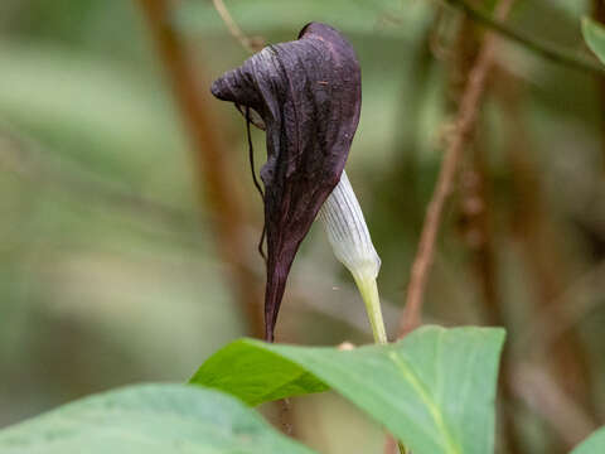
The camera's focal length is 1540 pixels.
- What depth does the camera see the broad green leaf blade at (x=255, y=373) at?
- about 58.3 centimeters
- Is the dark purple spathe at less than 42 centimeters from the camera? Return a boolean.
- false
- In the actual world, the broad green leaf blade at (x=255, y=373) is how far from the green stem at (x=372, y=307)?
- about 6.3 centimeters
